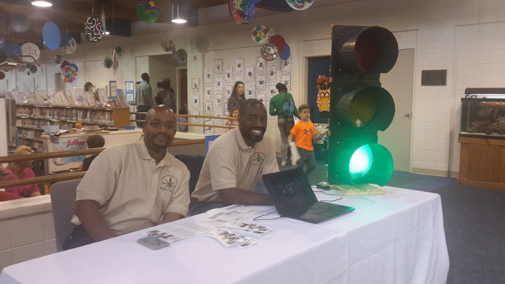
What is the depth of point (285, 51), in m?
9.13
